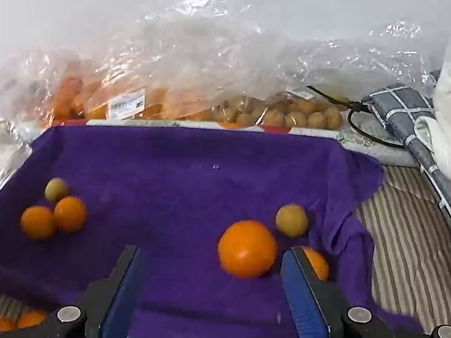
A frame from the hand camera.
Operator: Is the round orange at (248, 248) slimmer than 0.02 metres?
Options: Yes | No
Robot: No
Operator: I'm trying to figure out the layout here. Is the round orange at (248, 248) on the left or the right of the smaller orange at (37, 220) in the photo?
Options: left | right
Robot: right
